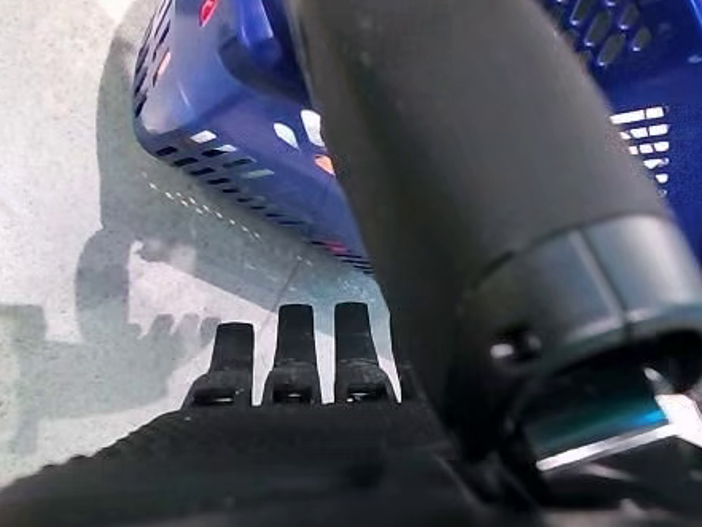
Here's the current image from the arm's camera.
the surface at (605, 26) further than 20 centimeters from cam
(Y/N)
Y.
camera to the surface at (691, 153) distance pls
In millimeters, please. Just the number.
411
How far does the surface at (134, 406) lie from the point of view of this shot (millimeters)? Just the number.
427
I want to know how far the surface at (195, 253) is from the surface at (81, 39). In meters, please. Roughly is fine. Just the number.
0.20
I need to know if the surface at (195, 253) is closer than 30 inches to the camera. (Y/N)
Y.
